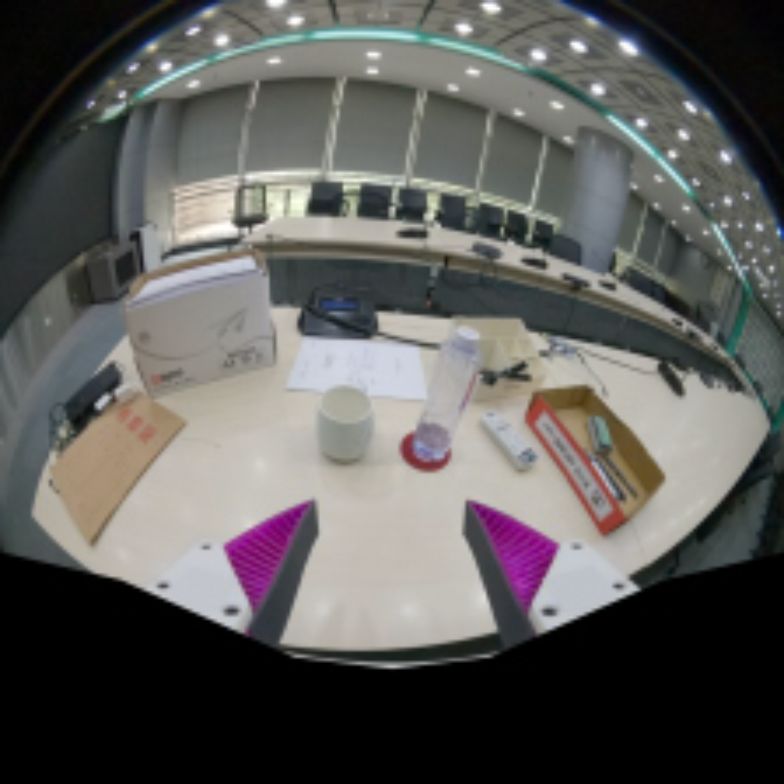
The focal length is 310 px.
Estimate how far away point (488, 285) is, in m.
2.021
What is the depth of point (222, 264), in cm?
57.9
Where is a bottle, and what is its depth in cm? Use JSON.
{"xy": [456, 372], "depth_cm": 40.2}
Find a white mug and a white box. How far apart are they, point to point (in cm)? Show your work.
White mug: pixel (341, 442), depth ≈ 44.7 cm
White box: pixel (204, 320), depth ≈ 49.0 cm
Difference in the image plane ≈ 35.1 cm
Depth difference = 49.0 - 44.7 = 4.3 cm
Total distance = sqrt(difference in the image plane^2 + depth difference^2) = sqrt(35.1^2 + 4.3^2) = 35.4 cm
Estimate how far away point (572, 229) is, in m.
3.506
